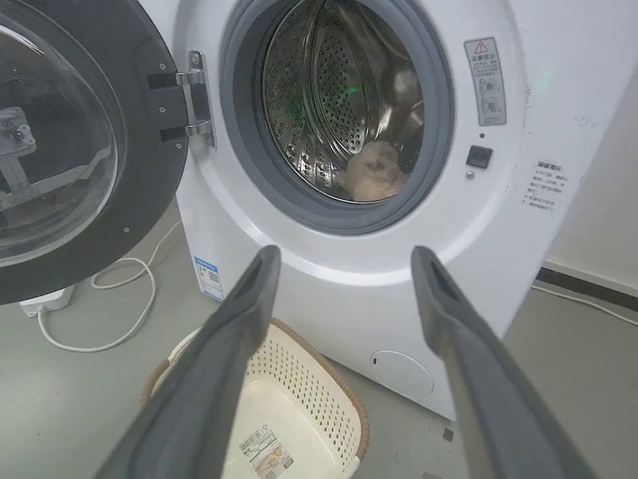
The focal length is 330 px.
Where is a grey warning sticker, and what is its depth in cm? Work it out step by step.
Pixel: (485, 81)
Endpoints: (479, 38), (495, 125)
Apparent size = sqrt((495 - 479)**2 + (125 - 38)**2) = 88 px
Physical size ~ 8.2 cm
Depth = focal length * physical size / apparent size = 330 * 8.2 / 88 = 30.7 cm
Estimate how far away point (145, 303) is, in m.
0.788
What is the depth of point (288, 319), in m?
0.650
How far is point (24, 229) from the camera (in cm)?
35.2
